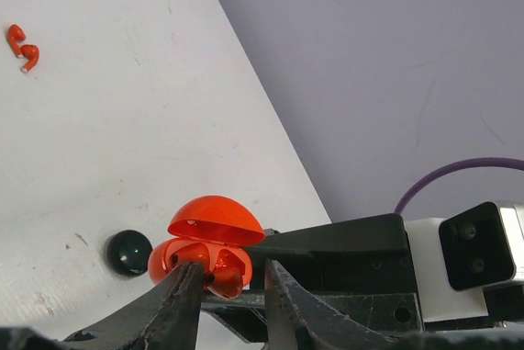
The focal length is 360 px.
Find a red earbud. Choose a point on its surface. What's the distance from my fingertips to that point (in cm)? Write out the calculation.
Where the fingertips would meet: pixel (230, 267), depth ≈ 14.9 cm
Red earbud: pixel (15, 36), depth ≈ 35.4 cm
Ahead = object depth - fingertip depth = 35.4 - 14.9 = 20.5 cm
Right of the fingertips ≈ -21.5 cm
Down from the fingertips ≈ -20.5 cm
Straight-line distance = sqrt(ahead^2 + right^2 + down^2) = sqrt(20.5^2 + (-21.5)^2 + (-20.5)^2) = 36.1 cm
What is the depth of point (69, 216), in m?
0.35
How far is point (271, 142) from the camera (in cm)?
66.0
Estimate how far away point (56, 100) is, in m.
0.37
